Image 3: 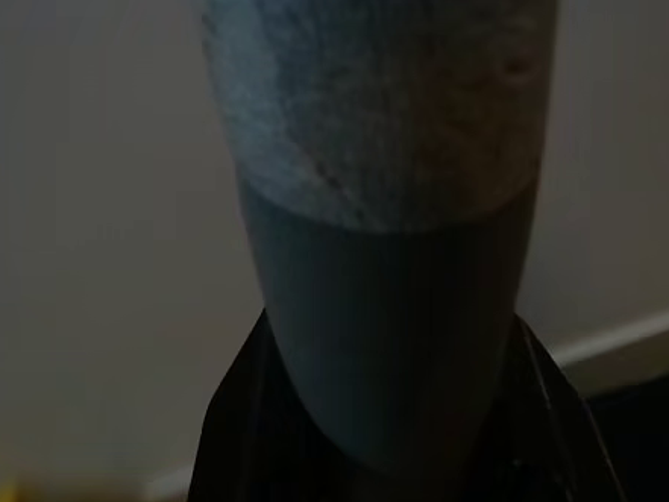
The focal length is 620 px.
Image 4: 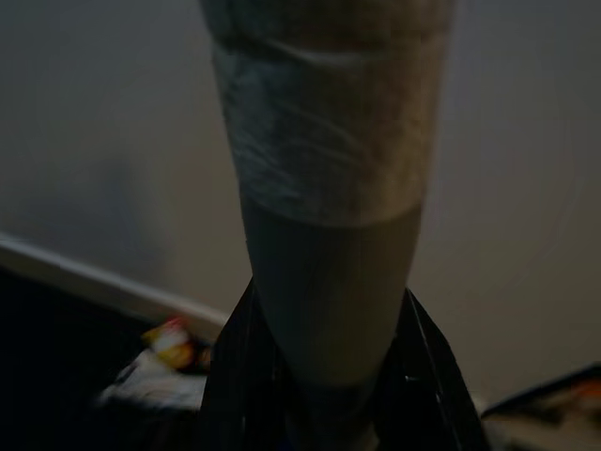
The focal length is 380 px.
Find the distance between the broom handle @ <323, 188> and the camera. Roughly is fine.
I'd estimate 5 cm.

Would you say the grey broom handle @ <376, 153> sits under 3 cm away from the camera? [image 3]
no

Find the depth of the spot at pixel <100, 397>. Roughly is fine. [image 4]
About 64 cm.

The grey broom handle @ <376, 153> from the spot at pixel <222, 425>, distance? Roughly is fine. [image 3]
I'd say 3 cm.

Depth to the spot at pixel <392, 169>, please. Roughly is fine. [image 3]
5 cm.

